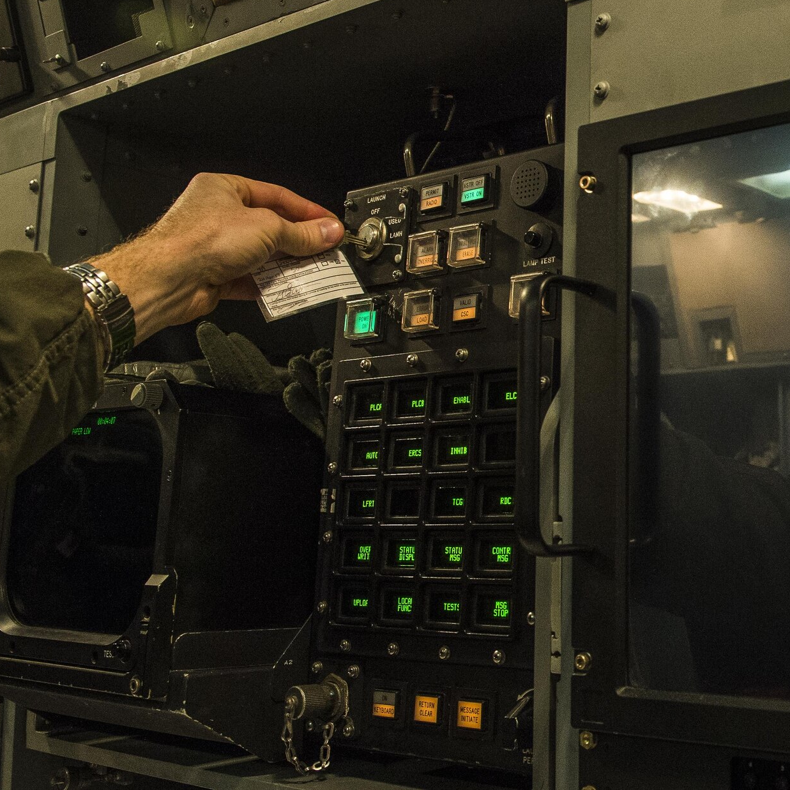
Taking depth into account, the metal handle at (531, 414) and the control panel at (435, 463) are 0.196 m apart.
The control panel at (435, 463) is roughly 0.132 m across.
The actual length of the metal handle at (531, 414) is close to 0.163 m.
The longest side of the control panel at (435, 463) is approximately 0.417 m.
The real-world distance between the wristwatch at (107, 312) and the paper tag at (304, 283) is approximately 0.150 m.
From the viewpoint of this photo, the control panel at (435, 463) is 1.017 m away.
